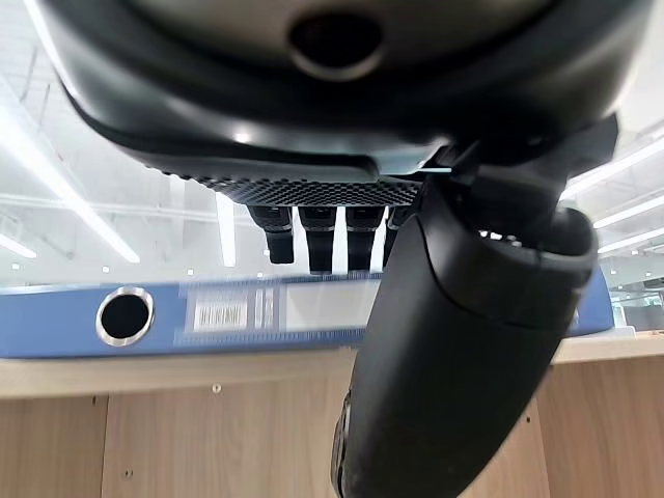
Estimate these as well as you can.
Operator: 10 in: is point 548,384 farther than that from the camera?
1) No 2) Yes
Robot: 2
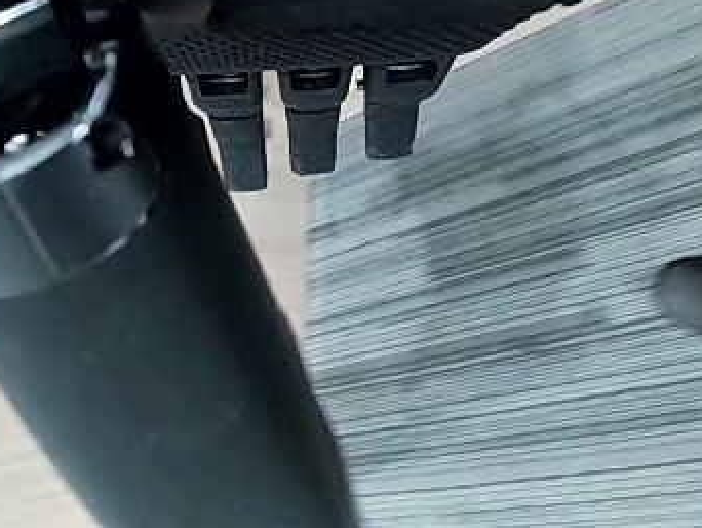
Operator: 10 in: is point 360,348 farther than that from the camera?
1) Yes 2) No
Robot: 1
